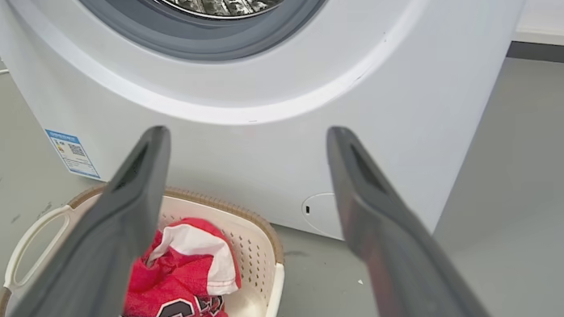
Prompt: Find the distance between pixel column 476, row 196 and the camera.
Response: 27.5 in

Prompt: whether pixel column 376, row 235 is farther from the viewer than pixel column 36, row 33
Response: no

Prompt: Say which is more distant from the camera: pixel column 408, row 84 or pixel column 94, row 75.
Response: pixel column 94, row 75

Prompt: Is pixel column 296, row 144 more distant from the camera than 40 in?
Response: no

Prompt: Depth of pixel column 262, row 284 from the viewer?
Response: 20.8 in

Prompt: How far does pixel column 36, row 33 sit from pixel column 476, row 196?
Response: 27.7 in

